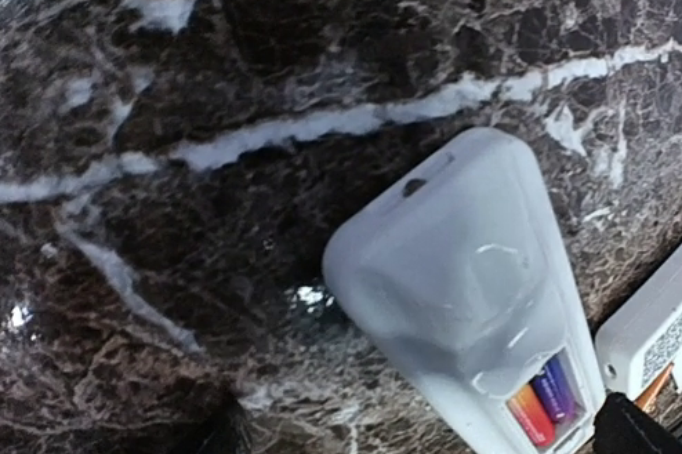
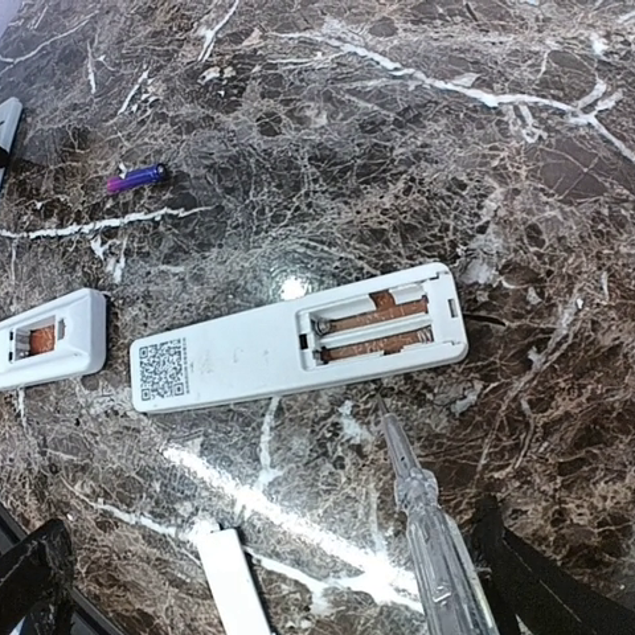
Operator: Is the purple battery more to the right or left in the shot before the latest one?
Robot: Right.
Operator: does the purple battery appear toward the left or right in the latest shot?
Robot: Left.
